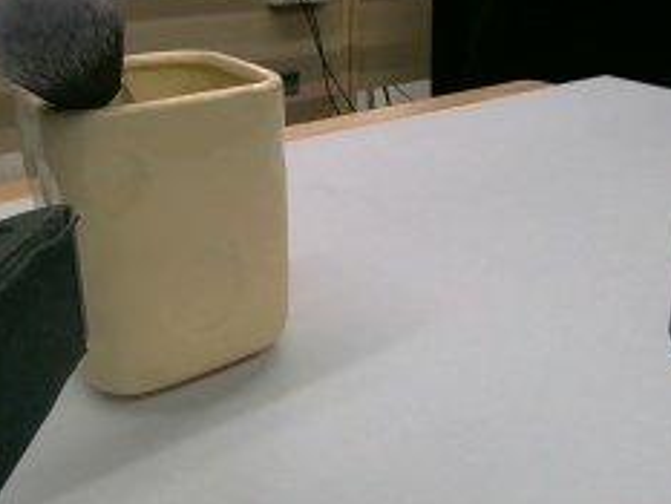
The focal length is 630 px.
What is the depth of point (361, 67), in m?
1.83
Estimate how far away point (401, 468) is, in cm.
19.8
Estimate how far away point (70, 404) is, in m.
0.23
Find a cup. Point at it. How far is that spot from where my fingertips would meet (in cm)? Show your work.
Where the fingertips would meet: at (362, 231), depth ~ 11.4 cm
Cup: at (168, 220), depth ~ 20.5 cm
Ahead = object depth - fingertip depth = 20.5 - 11.4 = 9.1 cm
Right of the fingertips ~ -5.6 cm
Down from the fingertips ~ 0.2 cm
Total distance = sqrt(ahead**2 + right**2 + down**2) = sqrt(9.1**2 + (-5.6)**2 + 0.2**2) = 10.7 cm
